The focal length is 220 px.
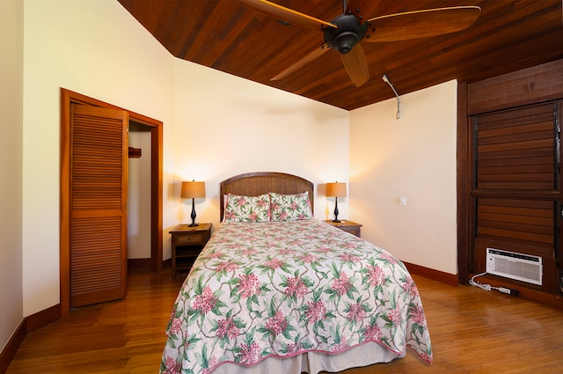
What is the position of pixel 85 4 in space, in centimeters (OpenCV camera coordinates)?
(-193, -179, 221)

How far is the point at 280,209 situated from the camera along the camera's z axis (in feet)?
10.5

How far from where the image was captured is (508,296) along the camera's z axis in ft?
8.26

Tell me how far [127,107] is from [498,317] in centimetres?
444

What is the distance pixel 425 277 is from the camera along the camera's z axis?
3.02 metres

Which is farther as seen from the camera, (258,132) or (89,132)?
(258,132)

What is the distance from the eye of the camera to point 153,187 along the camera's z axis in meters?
3.15

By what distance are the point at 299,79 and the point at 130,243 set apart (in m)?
3.42

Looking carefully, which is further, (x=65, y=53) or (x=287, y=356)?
(x=65, y=53)

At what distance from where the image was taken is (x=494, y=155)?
2668 millimetres

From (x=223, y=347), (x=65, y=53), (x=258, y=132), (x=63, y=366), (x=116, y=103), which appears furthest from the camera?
(x=258, y=132)

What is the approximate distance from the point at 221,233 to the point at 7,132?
5.77 feet

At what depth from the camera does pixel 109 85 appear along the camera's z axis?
2.43m

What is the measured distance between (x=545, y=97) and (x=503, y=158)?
0.68 meters

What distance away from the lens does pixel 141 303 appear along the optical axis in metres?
2.35

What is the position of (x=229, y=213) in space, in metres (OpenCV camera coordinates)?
(-0.72, 0.36, 3.09)

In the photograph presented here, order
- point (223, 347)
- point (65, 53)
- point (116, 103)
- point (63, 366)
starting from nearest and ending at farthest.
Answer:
point (223, 347), point (63, 366), point (65, 53), point (116, 103)

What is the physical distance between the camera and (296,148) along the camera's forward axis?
3.86m

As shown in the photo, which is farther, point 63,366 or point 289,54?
point 289,54

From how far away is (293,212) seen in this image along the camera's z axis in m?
3.20

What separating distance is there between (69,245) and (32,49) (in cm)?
171

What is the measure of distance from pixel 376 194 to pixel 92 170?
12.2 ft

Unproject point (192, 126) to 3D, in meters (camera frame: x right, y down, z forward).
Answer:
(-1.36, -0.92, 3.42)
